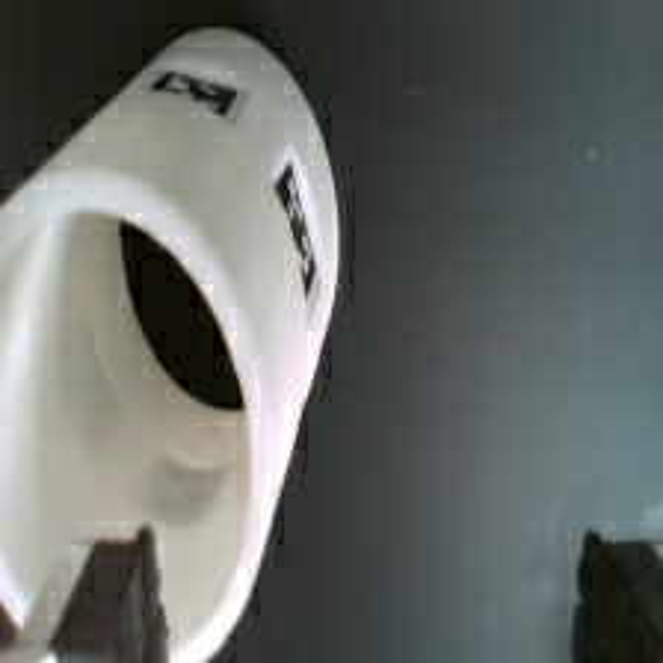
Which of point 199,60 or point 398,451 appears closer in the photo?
point 199,60

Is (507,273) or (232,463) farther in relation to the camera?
(507,273)

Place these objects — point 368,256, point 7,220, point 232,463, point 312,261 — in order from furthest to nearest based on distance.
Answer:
point 368,256
point 232,463
point 312,261
point 7,220

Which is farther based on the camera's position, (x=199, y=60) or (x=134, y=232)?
(x=134, y=232)

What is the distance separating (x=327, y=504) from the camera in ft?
0.676

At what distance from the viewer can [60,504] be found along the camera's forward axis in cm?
12.5

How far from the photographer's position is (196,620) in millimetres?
107

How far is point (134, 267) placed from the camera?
0.185 meters

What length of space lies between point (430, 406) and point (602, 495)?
8.0 centimetres

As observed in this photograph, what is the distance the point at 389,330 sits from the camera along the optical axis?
192 mm

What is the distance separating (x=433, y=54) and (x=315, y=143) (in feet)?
0.158

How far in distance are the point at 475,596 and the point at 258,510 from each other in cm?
15.0

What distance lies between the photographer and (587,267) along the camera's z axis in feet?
0.615

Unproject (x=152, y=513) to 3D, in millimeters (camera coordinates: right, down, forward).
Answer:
(-56, 32, 143)

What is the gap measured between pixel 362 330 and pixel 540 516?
0.093 metres

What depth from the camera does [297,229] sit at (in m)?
0.133

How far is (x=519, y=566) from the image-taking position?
21.1cm

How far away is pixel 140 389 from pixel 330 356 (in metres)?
0.073

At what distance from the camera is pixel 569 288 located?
18.9 cm

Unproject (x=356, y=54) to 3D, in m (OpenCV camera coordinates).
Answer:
(0.008, -0.057, 0.173)

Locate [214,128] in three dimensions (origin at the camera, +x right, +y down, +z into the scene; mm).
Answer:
(-30, -27, 116)

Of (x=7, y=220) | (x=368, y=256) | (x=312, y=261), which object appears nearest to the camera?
(x=7, y=220)

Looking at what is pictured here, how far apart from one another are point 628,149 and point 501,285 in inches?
2.15
